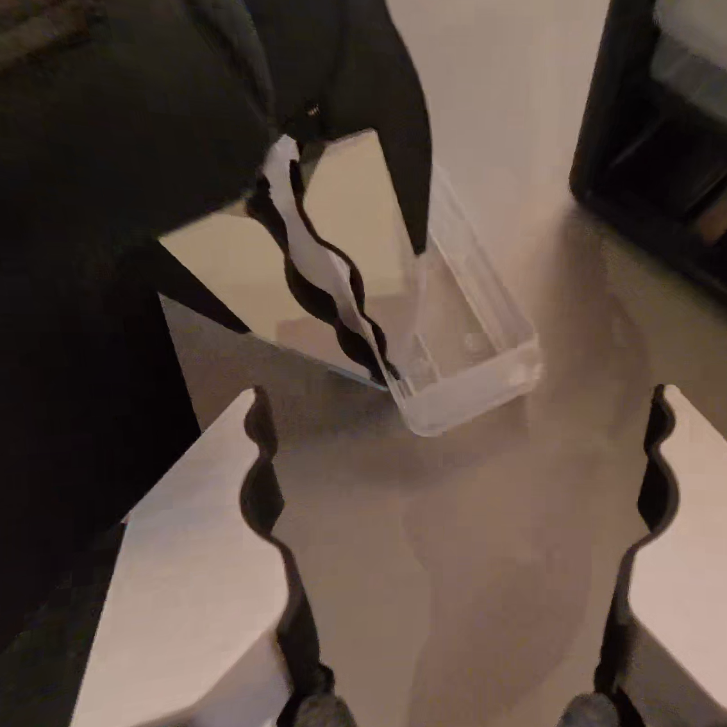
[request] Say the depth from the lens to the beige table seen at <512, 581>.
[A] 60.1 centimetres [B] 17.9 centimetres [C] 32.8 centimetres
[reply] B
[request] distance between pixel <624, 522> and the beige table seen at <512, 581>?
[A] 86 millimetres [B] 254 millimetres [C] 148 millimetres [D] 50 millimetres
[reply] D
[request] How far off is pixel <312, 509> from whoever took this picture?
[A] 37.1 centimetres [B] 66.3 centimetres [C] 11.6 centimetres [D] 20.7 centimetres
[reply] D
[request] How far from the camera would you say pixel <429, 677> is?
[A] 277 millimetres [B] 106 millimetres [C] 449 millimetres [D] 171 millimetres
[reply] D
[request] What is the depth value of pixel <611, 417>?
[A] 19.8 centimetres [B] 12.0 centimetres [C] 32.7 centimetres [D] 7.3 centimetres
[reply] A
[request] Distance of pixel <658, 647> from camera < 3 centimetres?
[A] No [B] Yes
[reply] A
